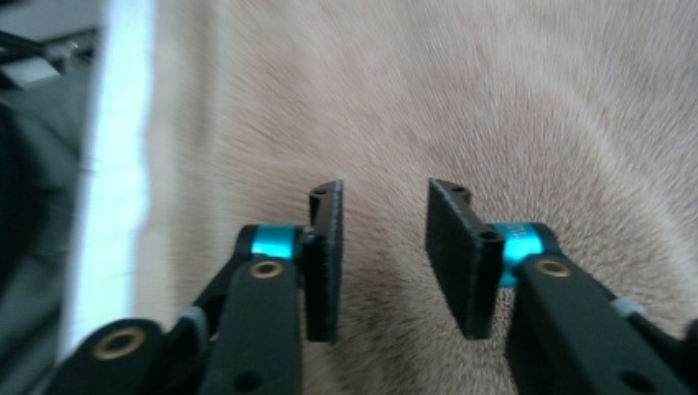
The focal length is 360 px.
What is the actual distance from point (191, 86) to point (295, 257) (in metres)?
0.152

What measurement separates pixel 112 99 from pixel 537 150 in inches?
8.54

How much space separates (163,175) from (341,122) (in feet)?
0.290

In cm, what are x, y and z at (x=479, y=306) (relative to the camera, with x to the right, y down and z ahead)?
(2.9, 2.4, 7.9)

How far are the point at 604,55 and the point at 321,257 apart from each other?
0.179 meters

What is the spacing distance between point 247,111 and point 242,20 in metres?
0.068

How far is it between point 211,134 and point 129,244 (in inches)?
2.49

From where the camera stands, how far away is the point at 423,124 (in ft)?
0.562

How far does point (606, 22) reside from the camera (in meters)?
0.177

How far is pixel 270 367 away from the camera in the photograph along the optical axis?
49mm

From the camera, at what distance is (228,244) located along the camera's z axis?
0.157m

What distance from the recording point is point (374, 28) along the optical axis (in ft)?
0.647

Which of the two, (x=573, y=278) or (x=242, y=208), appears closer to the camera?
(x=573, y=278)

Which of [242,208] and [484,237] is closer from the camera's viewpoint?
[484,237]

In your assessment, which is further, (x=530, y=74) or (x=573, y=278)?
(x=530, y=74)

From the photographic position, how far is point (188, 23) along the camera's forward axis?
213mm

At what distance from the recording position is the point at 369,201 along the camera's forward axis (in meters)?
0.161

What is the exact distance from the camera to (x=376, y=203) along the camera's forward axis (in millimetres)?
160

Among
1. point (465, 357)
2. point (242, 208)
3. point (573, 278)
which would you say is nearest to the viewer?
point (573, 278)

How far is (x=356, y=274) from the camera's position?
0.151 m

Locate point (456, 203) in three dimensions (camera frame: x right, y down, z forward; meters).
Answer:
(0.028, 0.002, 0.091)

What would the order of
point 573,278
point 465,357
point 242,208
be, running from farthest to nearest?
point 242,208
point 465,357
point 573,278

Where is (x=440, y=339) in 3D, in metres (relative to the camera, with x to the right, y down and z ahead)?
(0.036, 0.055, 0.138)
